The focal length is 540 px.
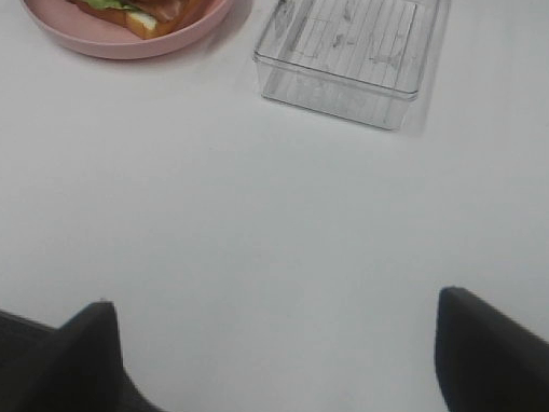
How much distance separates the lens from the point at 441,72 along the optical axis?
47.6 cm

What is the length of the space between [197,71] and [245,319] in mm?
228

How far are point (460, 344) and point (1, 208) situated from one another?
1.192 ft

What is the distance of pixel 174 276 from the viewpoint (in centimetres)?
36.6

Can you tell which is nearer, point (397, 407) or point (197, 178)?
point (397, 407)

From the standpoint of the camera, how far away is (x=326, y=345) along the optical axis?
1.132 ft

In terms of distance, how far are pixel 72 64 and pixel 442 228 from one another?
0.334 meters

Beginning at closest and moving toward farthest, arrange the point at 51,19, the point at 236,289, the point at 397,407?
the point at 397,407 → the point at 236,289 → the point at 51,19

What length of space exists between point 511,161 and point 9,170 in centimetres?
38.5

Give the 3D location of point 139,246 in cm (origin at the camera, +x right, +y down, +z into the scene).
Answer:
(-9.4, 2.8, 37.6)

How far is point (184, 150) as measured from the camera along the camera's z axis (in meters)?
0.421

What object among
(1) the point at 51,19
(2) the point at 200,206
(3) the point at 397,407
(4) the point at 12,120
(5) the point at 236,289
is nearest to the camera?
(3) the point at 397,407

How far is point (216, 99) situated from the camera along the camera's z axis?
45.0cm

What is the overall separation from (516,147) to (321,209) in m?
0.170

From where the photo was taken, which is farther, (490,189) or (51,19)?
(51,19)

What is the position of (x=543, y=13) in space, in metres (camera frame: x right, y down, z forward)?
(0.257, -0.185, 0.520)

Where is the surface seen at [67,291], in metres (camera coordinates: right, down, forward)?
(-0.136, 0.056, 0.357)

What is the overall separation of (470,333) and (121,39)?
442 mm

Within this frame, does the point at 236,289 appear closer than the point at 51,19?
Yes

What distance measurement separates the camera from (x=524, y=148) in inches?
17.11

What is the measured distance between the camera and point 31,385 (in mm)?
83

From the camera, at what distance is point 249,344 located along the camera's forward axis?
34.4 centimetres

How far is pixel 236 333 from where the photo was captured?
1.139 feet
